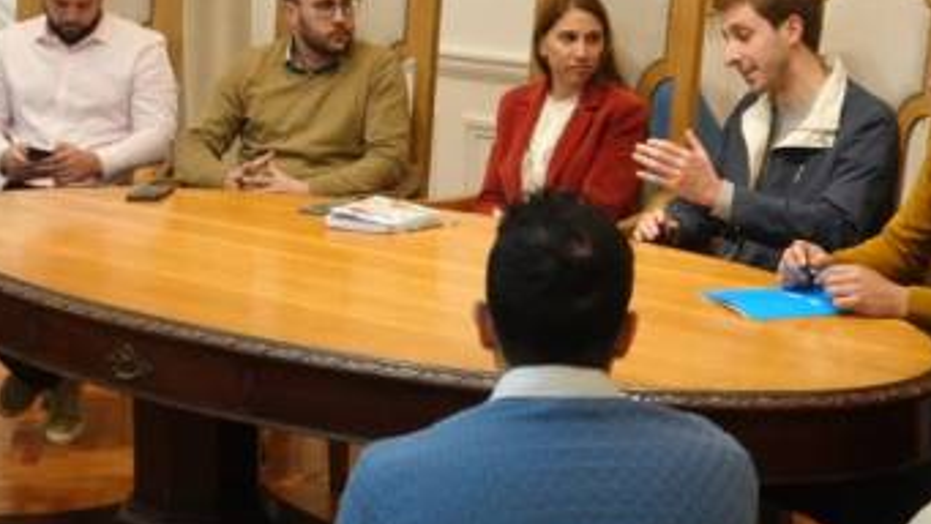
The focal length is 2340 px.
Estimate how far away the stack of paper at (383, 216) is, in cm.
469.1
